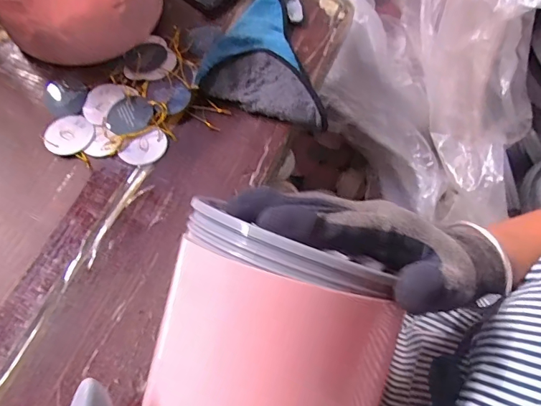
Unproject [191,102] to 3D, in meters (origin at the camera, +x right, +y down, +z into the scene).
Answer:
(-0.091, -0.116, 0.490)

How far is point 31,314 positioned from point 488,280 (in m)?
0.386

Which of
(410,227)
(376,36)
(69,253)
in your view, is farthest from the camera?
(376,36)

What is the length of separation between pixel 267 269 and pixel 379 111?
49.5 centimetres

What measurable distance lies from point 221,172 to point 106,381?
0.747 ft

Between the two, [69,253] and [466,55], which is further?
[466,55]

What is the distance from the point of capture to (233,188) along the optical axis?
17.80 inches

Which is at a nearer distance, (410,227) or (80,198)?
(410,227)

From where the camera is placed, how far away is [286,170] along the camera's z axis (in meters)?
0.842

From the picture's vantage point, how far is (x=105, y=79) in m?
0.503

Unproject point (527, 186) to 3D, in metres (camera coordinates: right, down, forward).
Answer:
(0.401, -0.026, 0.662)

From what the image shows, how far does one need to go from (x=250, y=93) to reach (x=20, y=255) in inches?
11.55

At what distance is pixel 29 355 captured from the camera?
1.246 ft

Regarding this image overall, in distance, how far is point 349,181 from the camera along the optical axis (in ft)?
2.736

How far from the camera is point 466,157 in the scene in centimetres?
61.5

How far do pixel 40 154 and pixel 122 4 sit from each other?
0.605 ft

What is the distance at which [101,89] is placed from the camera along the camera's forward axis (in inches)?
19.27

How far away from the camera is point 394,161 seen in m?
0.667

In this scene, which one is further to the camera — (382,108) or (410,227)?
(382,108)

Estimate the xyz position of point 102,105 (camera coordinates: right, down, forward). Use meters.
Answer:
(-0.191, -0.111, 0.484)

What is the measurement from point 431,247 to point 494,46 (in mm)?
376

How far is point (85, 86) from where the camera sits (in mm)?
498

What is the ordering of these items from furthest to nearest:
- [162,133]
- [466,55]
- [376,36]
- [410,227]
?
[376,36], [466,55], [162,133], [410,227]
